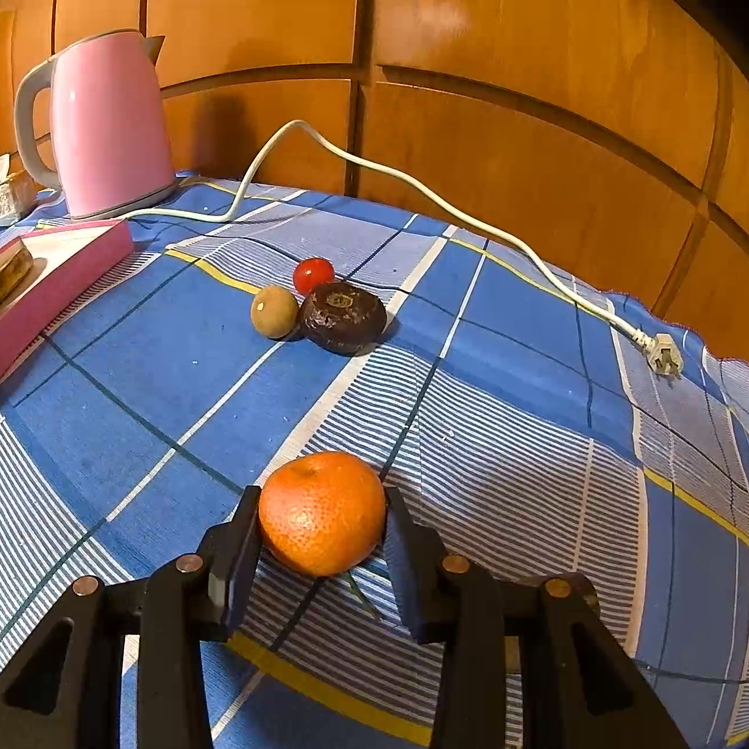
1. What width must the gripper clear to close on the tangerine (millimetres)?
39
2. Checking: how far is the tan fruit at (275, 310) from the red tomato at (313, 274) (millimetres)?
41
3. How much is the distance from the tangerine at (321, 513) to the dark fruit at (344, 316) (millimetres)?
104
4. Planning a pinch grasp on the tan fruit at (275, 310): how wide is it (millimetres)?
25
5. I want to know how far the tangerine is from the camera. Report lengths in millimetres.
95
